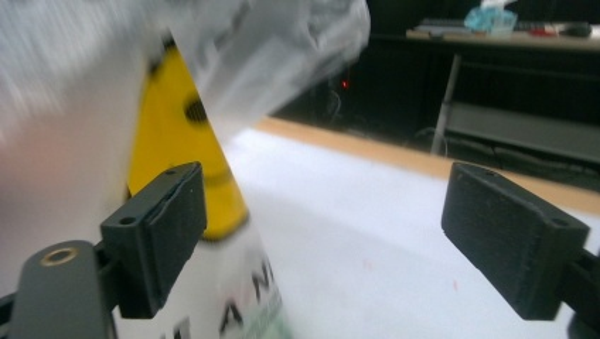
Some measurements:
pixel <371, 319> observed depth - 8.8 inches
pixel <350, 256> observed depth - 10.8 inches
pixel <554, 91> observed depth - 51.0 inches
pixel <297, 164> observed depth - 16.7 inches
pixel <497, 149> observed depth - 62.8 inches
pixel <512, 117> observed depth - 55.7 inches
